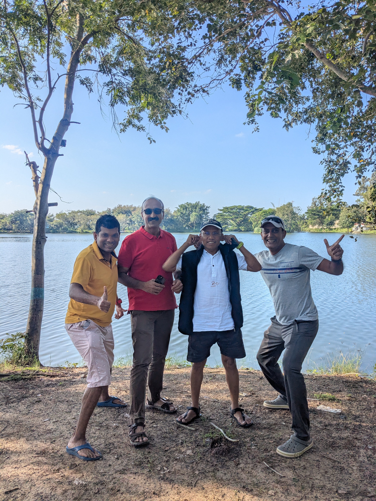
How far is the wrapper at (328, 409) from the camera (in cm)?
325.1
